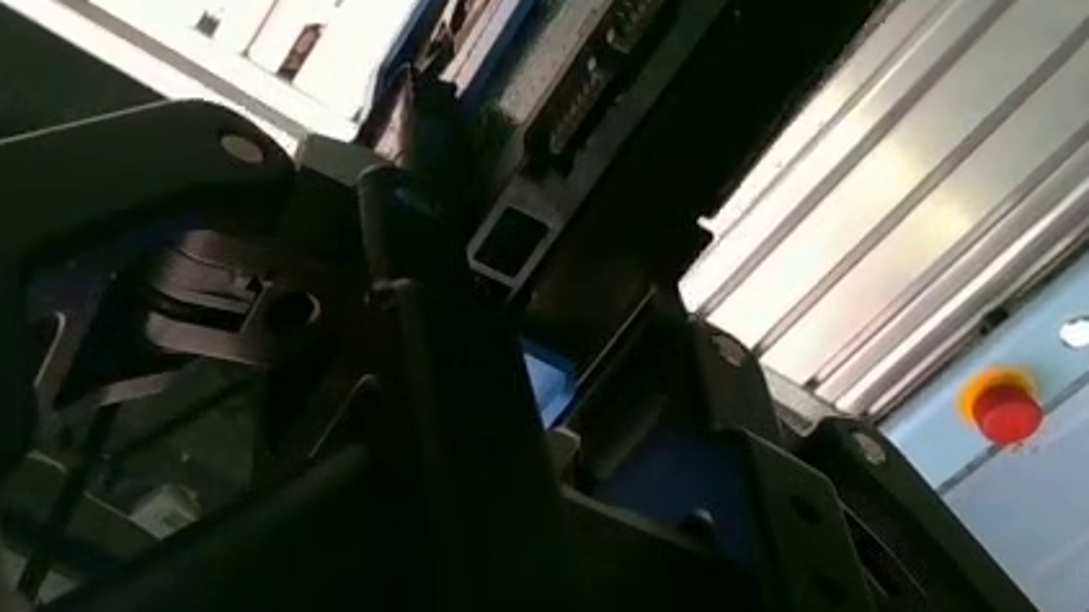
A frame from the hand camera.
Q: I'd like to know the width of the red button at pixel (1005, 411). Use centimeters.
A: 2.8
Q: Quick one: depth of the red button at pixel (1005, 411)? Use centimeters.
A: 48.6
